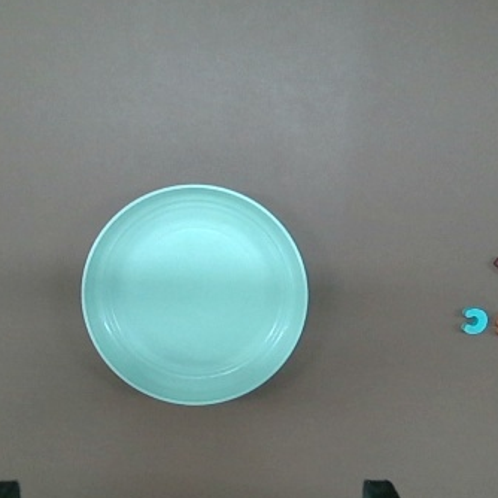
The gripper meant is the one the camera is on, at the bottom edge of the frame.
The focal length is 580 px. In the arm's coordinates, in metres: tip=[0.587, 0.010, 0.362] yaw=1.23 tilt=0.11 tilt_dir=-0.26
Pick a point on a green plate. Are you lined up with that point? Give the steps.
Green plate: pixel (193, 276)
Spot straight below the gripper: (214, 264)
Error right in the picture ≈ -0.019 m
Error up in the picture ≈ -0.011 m
Picture right, in the arm's axes = (cos(yaw), sin(yaw)) = (cos(1.23), sin(1.23)) = (0.334, 0.942)
Picture up, in the arm's axes = (-sin(yaw), cos(yaw)) = (-0.942, 0.334)
Move = error right × picture right + error up × picture up = -0.019 × (0.334, 0.942) + (-0.011) × (-0.942, 0.334) = (0.004, -0.022) m
Target = tip + move = (0.587, 0.010) + (0.004, -0.022) = (0.591, -0.012) m
Distance to move = √(0.004² + (-0.022)²) = 0.022 m
Lined up (within 0.02 m)? 0.022 ≥ 0.02, so no
